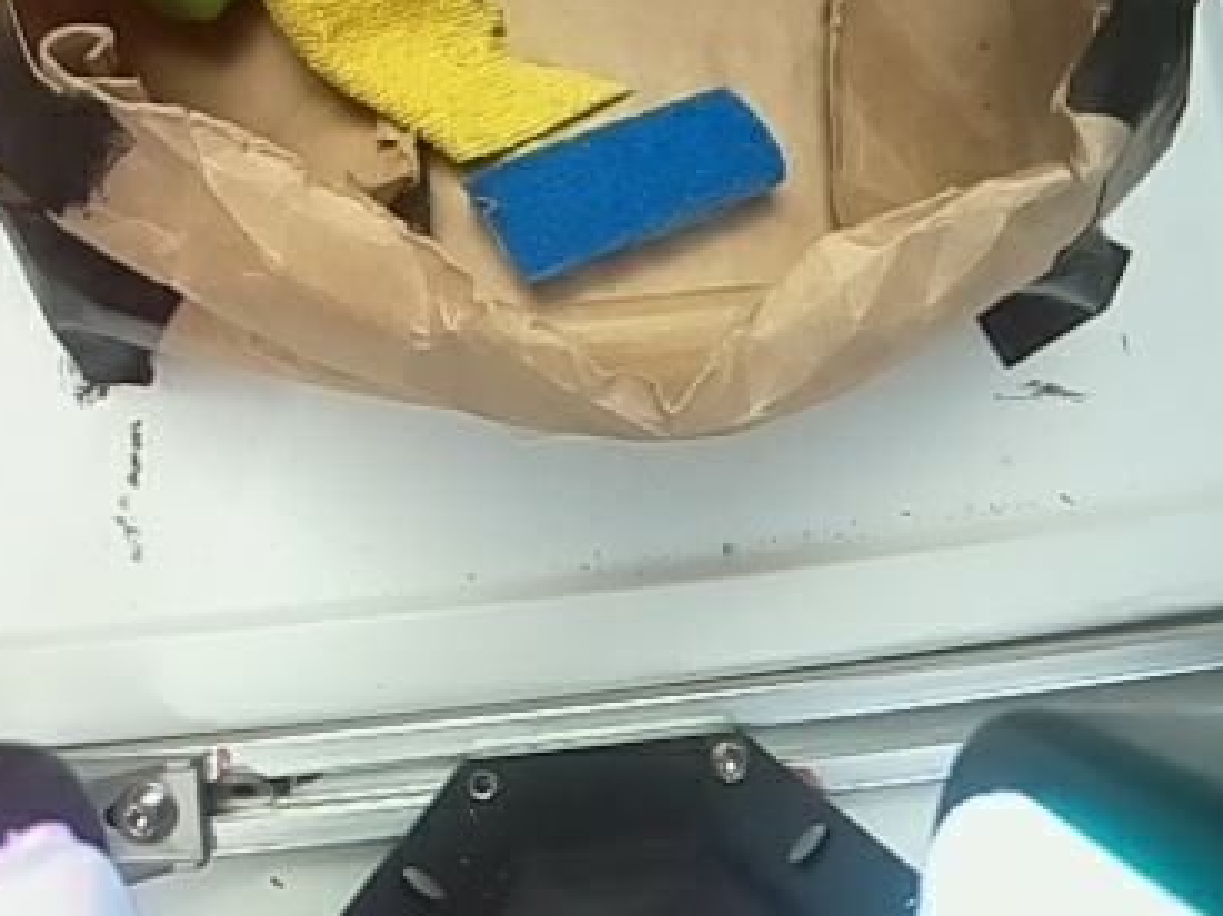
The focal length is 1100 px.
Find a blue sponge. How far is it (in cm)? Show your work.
Pixel: (591, 194)
Edges: (494, 231), (766, 129)
Size in pixels = √((766 - 494)² + (231 - 129)²) = 290 px
Physical size ≈ 6.9 cm
Distance from the camera = focal length × physical size / size in pixels = 1100 × 6.9 / 290 = 26.2 cm
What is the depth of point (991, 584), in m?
0.275
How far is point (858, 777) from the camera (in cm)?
27.3
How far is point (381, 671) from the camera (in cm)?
27.9
